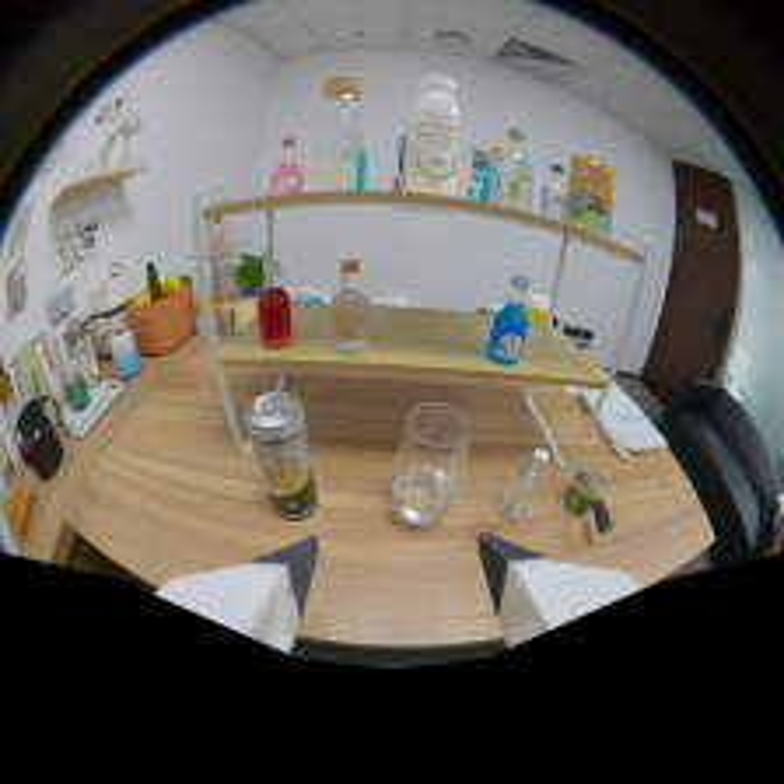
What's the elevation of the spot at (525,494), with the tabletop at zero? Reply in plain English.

It's 51 mm up.

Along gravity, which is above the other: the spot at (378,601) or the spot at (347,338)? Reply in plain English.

The spot at (347,338) is higher.

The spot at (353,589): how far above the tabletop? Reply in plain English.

It's 0 mm up.

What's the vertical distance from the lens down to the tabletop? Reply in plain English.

It's 308 mm up.

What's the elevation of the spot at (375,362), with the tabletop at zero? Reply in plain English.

Its height is 159 mm.

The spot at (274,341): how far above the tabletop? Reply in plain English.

It's 169 mm up.

